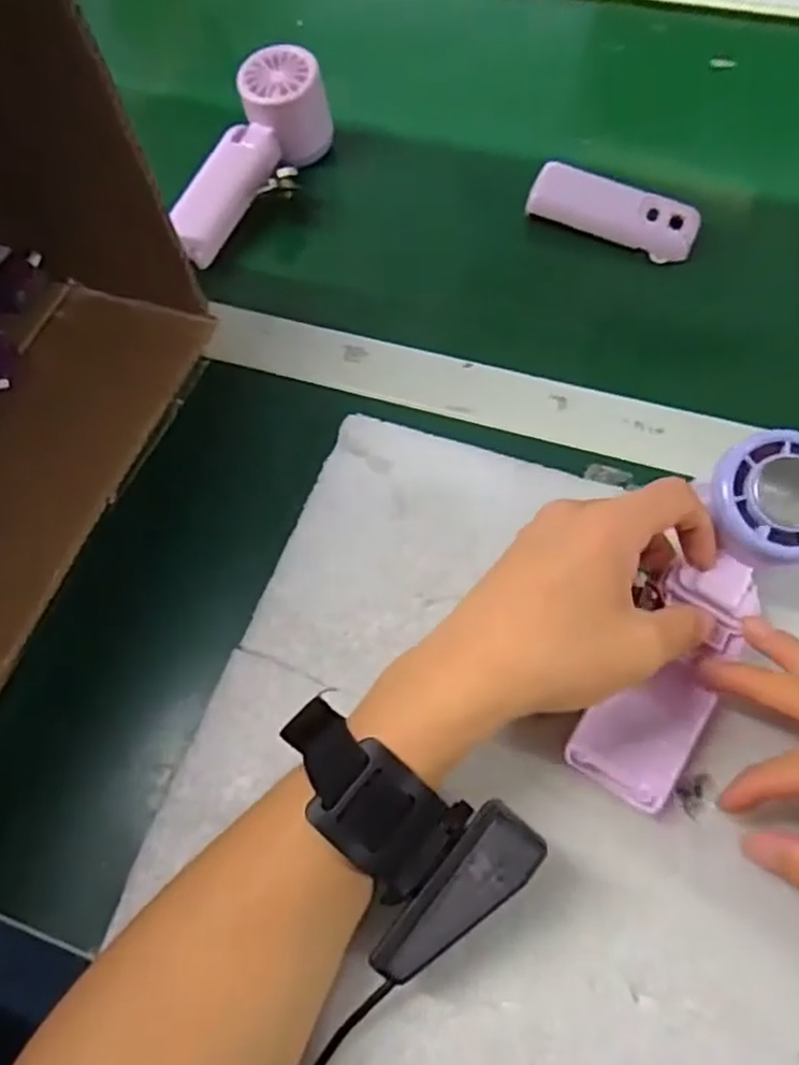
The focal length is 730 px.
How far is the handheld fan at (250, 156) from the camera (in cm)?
48.3
